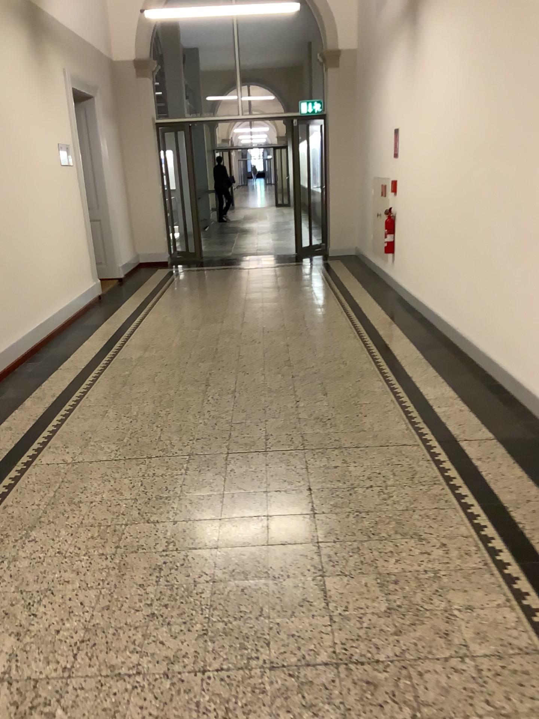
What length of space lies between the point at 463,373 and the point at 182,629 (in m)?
2.78

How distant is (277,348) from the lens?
191 inches

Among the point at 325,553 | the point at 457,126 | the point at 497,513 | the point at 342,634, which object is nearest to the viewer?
the point at 342,634

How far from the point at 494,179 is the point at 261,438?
2.25 meters

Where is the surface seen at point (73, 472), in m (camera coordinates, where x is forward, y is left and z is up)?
(3.01, 0.99, -0.57)

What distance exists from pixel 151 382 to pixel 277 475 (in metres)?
1.65

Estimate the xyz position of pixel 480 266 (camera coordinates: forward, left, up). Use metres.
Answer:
(4.18, -1.46, 0.63)

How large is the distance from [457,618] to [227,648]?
741mm

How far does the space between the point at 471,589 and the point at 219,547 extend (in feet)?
3.09

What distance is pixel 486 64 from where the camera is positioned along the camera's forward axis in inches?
154

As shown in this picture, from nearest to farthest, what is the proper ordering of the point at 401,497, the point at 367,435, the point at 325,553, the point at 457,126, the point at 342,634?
the point at 342,634, the point at 325,553, the point at 401,497, the point at 367,435, the point at 457,126

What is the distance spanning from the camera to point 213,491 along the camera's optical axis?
2760mm

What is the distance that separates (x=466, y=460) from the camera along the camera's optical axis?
2.92m

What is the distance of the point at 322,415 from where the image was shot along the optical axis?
3555mm

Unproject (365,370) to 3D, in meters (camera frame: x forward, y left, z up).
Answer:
(4.27, -0.67, -0.10)

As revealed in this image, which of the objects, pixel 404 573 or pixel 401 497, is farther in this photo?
pixel 401 497

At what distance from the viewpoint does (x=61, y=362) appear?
4.78 meters

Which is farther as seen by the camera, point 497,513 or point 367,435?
point 367,435

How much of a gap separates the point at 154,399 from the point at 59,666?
7.24ft

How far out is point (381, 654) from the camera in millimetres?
1797

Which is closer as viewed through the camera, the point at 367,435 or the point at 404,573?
the point at 404,573

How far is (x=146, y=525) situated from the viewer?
8.28 feet

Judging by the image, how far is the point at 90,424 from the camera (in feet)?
11.8
